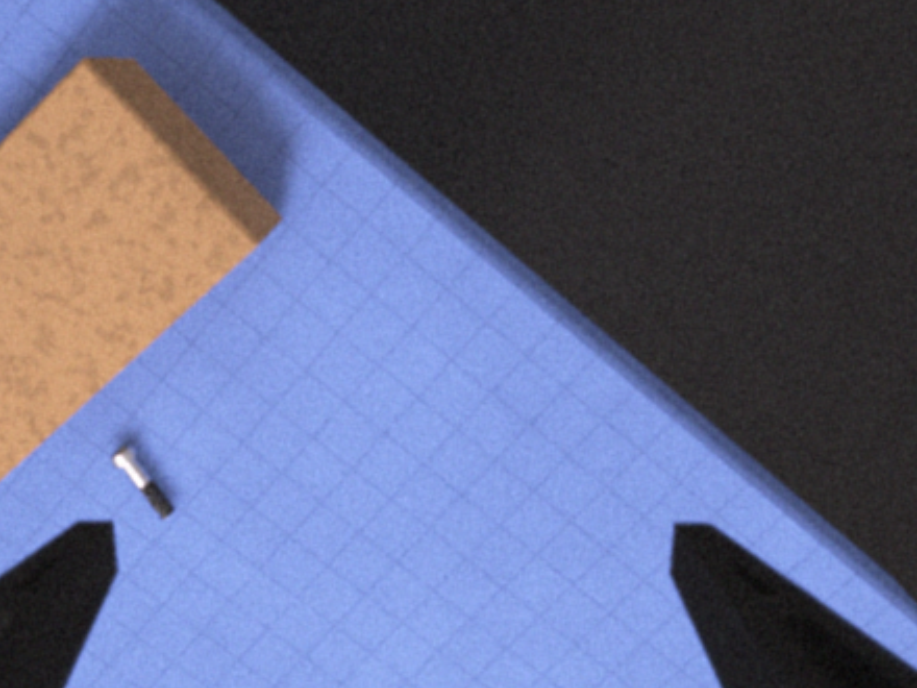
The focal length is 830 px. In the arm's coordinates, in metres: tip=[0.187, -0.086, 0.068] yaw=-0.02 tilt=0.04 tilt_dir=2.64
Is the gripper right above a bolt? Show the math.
Bolt: at (142, 480)
Spot straight below the gripper: (406, 342)
Error right in the picture ≈ -0.058 m
Error up in the picture ≈ -0.031 m
Picture right, in the arm's axes = (cos(yaw), sin(yaw)) = (cos(-0.02), sin(-0.02)) = (1.000, -0.020)
Picture up, in the arm's axes = (-sin(yaw), cos(yaw)) = (0.020, 1.000)
Move = error right × picture right + error up × picture up = -0.058 × (1.000, -0.020) + (-0.031) × (0.020, 1.000) = (-0.059, -0.030) m
Goal = tip + move = (0.187, -0.086) + (-0.059, -0.030) = (0.128, -0.116) m
Length of the move = √((-0.059)² + (-0.030)²) = 0.066 m
Lined up (within 0.02 m)? 0.066 ≥ 0.02, so no
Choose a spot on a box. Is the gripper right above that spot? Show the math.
Box: at (46, 272)
Spot straight below the gripper: (406, 342)
Error right in the picture ≈ -0.065 m
Error up in the picture ≈ 0.023 m
Picture right, in the arm's axes = (cos(yaw), sin(yaw)) = (cos(-0.02), sin(-0.02)) = (1.000, -0.020)
Picture up, in the arm's axes = (-sin(yaw), cos(yaw)) = (0.020, 1.000)
Move = error right × picture right + error up × picture up = -0.065 × (1.000, -0.020) + 0.023 × (0.020, 1.000) = (-0.065, 0.024) m
Goal = tip + move = (0.187, -0.086) + (-0.065, 0.024) = (0.122, -0.062) m
Length of the move = √((-0.065)² + 0.024²) = 0.069 m
Lined up (within 0.02 m)? 0.069 ≥ 0.02, so no
